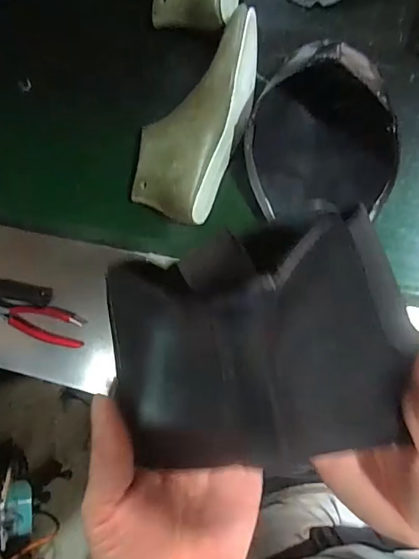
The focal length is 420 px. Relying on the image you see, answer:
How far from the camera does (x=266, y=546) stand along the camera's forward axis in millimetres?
340

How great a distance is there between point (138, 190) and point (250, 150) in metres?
0.169

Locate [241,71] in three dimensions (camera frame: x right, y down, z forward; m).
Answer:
(0.040, -0.259, 0.531)

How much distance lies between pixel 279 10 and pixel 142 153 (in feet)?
0.911

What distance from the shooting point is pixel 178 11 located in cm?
58.0

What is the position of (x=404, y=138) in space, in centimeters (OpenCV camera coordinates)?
(26.2, -18.9, 57.4)

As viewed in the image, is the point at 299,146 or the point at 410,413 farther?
the point at 299,146

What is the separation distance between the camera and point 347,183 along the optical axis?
0.577 metres

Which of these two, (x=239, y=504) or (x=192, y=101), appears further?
(x=192, y=101)

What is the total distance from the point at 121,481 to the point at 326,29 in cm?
61.5

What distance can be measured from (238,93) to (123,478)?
18.71 inches

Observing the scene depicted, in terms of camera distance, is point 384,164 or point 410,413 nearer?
point 410,413

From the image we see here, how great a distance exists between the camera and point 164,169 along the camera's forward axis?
57.9cm

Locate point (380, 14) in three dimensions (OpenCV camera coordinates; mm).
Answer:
(226, -350, 564)

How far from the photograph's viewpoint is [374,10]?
564 millimetres

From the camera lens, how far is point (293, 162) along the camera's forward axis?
1.925ft

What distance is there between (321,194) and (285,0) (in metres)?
0.275

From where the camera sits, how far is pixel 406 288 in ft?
1.930

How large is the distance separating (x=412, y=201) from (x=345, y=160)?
11.1 centimetres

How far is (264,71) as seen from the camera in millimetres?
601

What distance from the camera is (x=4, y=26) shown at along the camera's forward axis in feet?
2.248

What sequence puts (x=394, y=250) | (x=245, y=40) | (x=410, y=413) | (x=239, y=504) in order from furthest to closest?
1. (x=394, y=250)
2. (x=245, y=40)
3. (x=239, y=504)
4. (x=410, y=413)

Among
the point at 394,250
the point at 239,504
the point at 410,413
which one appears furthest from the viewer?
the point at 394,250
